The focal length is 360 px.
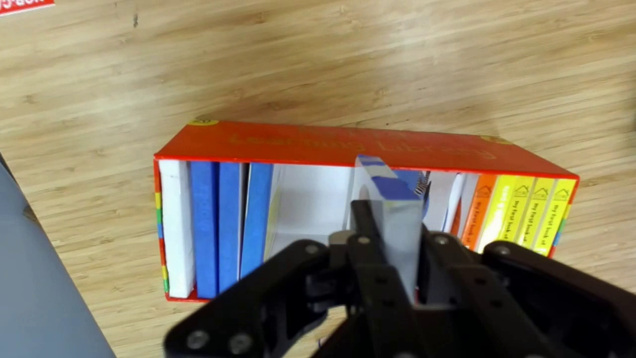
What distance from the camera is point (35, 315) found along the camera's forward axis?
89.5 cm

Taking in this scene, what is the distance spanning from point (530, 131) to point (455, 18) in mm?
121

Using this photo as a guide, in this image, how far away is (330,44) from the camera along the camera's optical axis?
0.918ft

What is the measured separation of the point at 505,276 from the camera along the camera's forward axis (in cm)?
11.5

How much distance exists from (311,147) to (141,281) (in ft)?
0.77

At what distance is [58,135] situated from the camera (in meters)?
0.29

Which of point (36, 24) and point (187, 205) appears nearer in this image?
point (187, 205)

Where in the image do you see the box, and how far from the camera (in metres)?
(308,144), 0.250 metres

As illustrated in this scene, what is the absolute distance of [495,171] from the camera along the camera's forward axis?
0.742ft

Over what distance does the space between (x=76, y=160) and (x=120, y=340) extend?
20.2 cm

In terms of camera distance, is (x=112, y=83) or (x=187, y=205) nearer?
(x=187, y=205)

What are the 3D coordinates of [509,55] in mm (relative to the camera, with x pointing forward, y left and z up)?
(291, -153, 100)

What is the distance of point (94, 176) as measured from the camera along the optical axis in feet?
1.02

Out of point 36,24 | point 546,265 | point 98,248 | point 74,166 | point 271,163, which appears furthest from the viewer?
point 98,248

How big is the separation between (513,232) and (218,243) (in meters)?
0.20

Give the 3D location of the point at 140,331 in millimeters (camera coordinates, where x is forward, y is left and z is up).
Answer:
(382, 186, -157)

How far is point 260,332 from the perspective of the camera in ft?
0.28

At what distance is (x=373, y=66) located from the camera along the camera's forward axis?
28.8 cm
